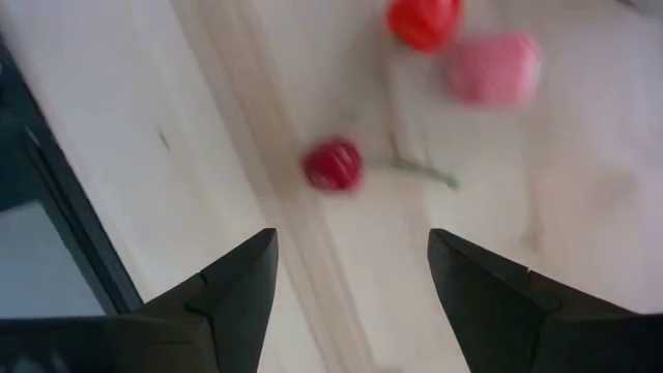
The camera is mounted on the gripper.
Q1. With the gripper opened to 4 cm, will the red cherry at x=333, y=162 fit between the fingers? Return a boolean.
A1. True

